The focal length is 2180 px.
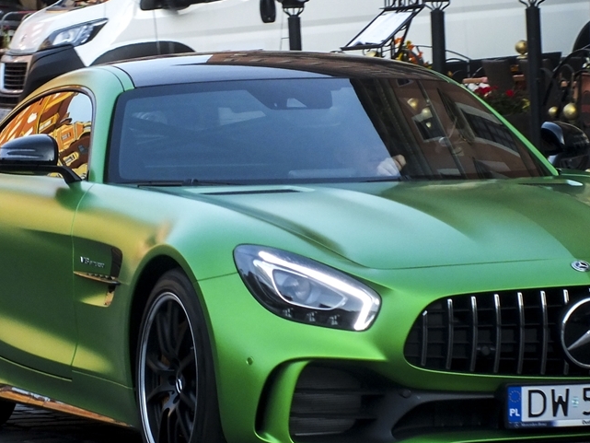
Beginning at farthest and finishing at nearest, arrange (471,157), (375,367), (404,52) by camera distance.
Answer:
(404,52) → (471,157) → (375,367)

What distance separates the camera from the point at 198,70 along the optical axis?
25.1 ft

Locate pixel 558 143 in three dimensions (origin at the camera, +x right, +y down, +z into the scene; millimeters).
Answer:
(947, -281, 7826)

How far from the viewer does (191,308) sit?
6.33 m

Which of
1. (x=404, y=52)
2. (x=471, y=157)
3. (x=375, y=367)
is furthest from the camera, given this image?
(x=404, y=52)

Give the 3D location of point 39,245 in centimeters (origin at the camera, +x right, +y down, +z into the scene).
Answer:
(-86, 8, 733)

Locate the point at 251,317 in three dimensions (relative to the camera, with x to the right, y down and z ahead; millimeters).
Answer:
(-123, 271, 6180)

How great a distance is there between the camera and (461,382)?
6.11 metres

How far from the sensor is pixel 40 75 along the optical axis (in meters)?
19.9

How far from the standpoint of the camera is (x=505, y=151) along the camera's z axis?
7.67 m

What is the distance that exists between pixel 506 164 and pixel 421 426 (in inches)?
64.8

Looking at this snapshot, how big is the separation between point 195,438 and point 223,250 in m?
0.56

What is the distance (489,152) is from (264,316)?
1705mm

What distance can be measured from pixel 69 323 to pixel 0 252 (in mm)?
582

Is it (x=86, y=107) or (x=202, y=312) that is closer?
(x=202, y=312)

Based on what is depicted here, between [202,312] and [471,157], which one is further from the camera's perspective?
[471,157]

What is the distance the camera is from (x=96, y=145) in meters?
7.37

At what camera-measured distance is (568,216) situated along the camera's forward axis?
21.7 ft

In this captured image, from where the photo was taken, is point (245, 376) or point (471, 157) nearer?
point (245, 376)

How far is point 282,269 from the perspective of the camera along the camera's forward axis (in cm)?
622

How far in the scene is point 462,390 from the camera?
6.13 metres

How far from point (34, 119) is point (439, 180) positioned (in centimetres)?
174

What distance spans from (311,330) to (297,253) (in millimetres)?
247
